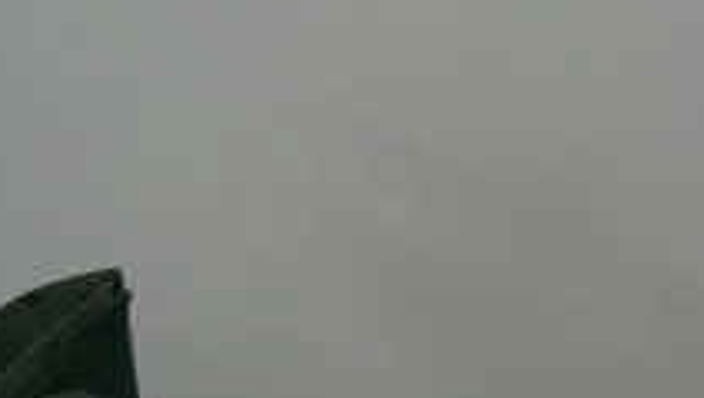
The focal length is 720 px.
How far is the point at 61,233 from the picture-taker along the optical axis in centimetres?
21.1

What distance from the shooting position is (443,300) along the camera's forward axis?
18.8 centimetres

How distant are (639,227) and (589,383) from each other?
0.170 feet

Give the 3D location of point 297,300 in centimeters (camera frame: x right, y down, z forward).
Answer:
(-1.4, 2.7, 19.1)

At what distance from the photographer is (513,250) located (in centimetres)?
19.6

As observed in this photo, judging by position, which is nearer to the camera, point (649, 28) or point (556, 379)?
point (556, 379)

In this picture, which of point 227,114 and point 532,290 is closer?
point 532,290

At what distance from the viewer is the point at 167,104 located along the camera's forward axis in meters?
0.241

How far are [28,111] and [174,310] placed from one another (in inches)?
3.73

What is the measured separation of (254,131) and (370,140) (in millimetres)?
37

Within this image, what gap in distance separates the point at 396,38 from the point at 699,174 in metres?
0.110

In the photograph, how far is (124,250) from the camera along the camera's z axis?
0.206 meters

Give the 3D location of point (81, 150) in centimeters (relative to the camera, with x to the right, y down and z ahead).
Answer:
(-8.2, -1.4, 23.1)

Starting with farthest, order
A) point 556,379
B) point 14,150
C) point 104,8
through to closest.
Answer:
point 104,8 > point 14,150 > point 556,379

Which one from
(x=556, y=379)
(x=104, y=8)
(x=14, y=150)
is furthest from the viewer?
(x=104, y=8)

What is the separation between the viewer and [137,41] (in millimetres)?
262

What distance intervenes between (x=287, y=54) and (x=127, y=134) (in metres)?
0.059

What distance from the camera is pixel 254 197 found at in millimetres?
215

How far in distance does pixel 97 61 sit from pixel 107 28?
0.056 feet

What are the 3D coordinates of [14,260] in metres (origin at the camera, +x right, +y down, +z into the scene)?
(-0.092, 0.017, 0.207)

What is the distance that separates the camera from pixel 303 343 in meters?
0.183

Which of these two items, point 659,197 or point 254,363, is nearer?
point 254,363

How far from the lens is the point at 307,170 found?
219 millimetres
